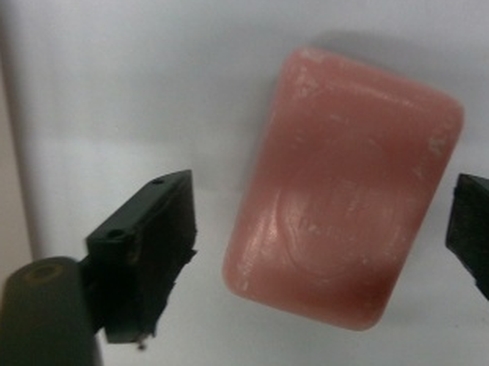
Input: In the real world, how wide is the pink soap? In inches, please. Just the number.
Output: 2.0
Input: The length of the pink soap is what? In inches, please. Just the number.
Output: 3.0
